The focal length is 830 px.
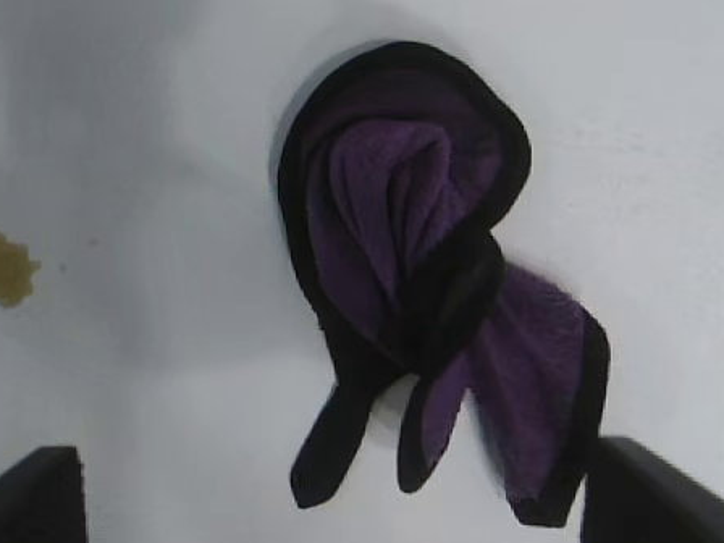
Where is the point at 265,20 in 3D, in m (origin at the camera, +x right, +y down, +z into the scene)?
(-0.032, -0.084, 0.280)

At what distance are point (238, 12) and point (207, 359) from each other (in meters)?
0.12

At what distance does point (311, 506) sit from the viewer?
0.924 ft

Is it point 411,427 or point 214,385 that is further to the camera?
point 214,385

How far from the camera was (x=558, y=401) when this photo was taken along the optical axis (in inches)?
9.60

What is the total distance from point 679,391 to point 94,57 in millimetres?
224

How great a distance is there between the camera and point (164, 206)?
0.942 feet

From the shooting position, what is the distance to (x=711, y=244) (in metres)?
0.26

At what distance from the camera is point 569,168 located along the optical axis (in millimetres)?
266

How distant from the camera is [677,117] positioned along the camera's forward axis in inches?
10.28

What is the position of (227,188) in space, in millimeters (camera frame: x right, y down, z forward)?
(-46, -29, 283)

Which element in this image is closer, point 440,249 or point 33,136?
point 440,249

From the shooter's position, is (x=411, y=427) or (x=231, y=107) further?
(x=231, y=107)

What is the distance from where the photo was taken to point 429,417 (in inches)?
9.46

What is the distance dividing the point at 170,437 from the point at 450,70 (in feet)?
0.51

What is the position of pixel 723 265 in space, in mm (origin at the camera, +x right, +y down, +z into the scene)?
(110, -2, 260)

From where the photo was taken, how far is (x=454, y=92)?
0.847ft

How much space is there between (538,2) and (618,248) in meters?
0.08

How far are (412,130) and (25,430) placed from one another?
0.582 ft

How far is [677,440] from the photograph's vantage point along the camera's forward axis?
0.26 m
